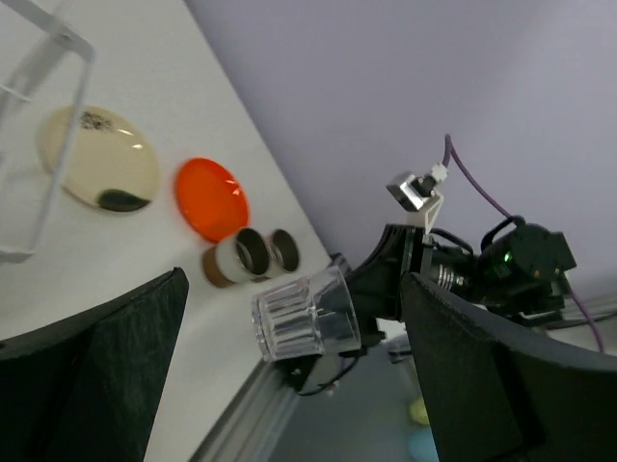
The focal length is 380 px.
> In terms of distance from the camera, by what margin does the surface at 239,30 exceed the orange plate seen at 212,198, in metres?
Approximately 0.184 m
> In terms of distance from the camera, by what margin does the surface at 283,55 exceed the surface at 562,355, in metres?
Approximately 0.739 m
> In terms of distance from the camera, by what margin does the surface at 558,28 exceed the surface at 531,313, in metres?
Approximately 0.228 m
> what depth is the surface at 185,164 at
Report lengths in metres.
Approximately 0.607 m
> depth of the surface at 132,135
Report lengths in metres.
Approximately 0.543 m
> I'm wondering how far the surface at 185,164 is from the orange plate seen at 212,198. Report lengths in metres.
Approximately 0.071 m
